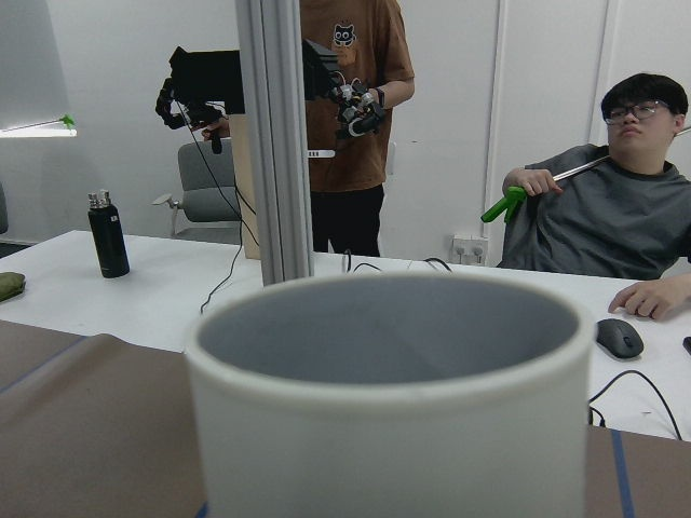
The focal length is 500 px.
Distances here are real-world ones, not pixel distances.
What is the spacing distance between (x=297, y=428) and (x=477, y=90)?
240.3 centimetres

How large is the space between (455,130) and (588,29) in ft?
2.184

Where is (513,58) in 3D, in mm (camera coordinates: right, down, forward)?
(724, -864, 2169)

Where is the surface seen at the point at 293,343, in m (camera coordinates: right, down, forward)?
(-0.014, 0.023, 0.135)

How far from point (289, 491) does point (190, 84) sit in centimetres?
134.2

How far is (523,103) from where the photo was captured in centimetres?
222.3

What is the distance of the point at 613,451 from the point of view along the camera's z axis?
0.549 meters

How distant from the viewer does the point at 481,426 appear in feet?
0.229

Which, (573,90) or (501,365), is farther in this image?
(573,90)

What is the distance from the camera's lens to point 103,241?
128.0 cm

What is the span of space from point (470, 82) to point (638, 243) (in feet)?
4.094

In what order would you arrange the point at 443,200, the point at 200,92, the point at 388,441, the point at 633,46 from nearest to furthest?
the point at 388,441, the point at 200,92, the point at 633,46, the point at 443,200

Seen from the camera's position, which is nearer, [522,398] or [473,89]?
[522,398]

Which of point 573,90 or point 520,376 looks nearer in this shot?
point 520,376

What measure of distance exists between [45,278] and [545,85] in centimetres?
203.3

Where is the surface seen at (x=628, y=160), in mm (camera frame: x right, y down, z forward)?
(759, -262, 1342)

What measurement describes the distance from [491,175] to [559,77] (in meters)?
0.502

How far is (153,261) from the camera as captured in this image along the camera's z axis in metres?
1.416

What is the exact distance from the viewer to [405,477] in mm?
68

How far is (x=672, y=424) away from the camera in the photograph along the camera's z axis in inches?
28.57

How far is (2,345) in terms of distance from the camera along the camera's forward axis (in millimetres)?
821

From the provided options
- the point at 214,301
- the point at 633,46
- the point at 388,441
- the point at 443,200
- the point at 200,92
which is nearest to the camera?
the point at 388,441

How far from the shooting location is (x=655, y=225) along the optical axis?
1278mm
